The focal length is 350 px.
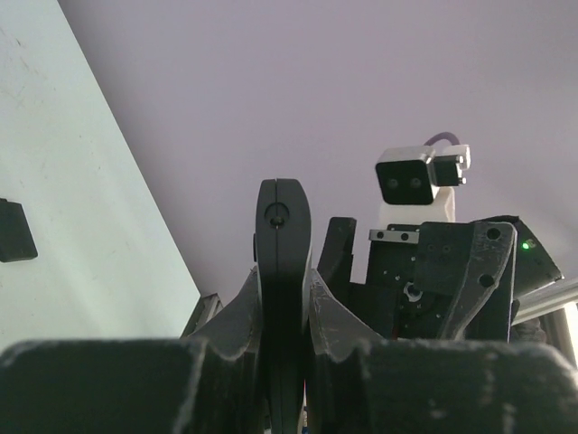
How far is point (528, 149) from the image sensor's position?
729mm

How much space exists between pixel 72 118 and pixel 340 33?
0.483 metres

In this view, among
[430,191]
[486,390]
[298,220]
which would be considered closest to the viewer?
[486,390]

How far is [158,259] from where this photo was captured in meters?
0.601

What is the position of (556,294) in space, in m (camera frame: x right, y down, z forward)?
(0.624, 0.175, 0.823)

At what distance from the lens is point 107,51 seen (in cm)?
65.7

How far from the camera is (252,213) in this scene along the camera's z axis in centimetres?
74.9

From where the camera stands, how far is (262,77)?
67.9 cm

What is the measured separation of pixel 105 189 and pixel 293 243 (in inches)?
20.19

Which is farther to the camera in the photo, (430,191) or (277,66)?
(277,66)

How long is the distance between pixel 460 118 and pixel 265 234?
741 mm

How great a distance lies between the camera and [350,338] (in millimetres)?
85

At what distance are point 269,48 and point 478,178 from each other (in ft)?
1.650

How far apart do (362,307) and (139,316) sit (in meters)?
0.347

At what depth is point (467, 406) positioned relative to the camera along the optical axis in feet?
0.119

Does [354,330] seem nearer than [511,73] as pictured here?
Yes

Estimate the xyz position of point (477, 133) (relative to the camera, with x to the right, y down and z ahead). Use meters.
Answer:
(0.379, -0.177, 0.716)

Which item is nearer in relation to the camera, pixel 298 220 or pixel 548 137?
pixel 298 220

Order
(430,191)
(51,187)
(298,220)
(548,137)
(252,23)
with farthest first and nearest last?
(548,137) > (252,23) > (51,187) > (430,191) > (298,220)

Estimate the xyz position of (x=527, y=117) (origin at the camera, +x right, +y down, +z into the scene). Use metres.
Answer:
(0.480, -0.207, 0.711)

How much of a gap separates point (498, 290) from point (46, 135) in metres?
0.500

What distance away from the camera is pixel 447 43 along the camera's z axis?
0.668m

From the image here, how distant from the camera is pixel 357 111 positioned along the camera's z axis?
0.699 meters
